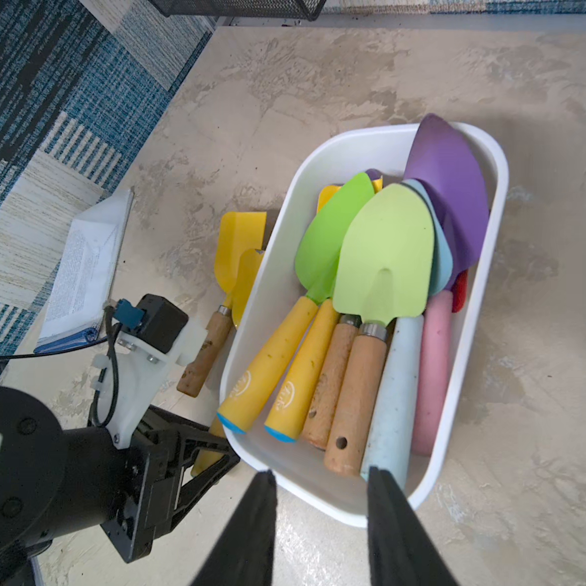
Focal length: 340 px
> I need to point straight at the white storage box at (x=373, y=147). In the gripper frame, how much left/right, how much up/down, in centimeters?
right: 4.2, then up: 6.7
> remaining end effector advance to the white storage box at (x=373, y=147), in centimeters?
23.6
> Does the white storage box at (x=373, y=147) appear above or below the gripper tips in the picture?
Above.
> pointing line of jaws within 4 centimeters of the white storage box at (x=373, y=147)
No.
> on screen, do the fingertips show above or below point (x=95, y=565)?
Above.
